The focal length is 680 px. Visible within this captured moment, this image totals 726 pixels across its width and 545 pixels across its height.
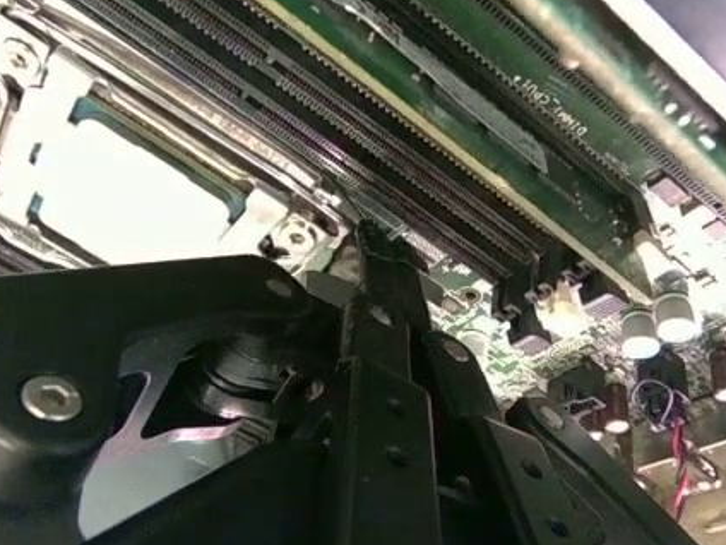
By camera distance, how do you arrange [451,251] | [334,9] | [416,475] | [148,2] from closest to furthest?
1. [416,475]
2. [334,9]
3. [148,2]
4. [451,251]

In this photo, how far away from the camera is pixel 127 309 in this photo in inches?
3.43

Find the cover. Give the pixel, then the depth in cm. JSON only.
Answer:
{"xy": [9, 117], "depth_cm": 14.9}

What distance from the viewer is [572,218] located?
0.114 metres

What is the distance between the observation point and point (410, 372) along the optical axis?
4.19 inches

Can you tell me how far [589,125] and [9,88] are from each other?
0.121 m

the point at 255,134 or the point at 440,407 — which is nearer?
the point at 440,407

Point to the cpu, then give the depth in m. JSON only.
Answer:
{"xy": [129, 184], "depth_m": 0.154}

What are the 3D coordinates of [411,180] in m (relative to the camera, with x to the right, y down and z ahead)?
(0.010, -0.020, 0.147)

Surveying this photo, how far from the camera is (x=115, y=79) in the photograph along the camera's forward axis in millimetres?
139

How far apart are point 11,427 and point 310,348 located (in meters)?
0.056

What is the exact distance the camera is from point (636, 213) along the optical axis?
13.1cm

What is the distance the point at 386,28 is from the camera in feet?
0.352

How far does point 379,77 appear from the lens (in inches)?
3.81

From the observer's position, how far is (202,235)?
163 mm

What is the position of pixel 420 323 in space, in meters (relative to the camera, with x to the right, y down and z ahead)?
(0.011, 0.009, 0.127)

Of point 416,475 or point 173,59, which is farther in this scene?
point 173,59

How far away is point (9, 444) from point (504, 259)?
0.380 ft

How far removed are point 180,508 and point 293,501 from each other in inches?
0.52
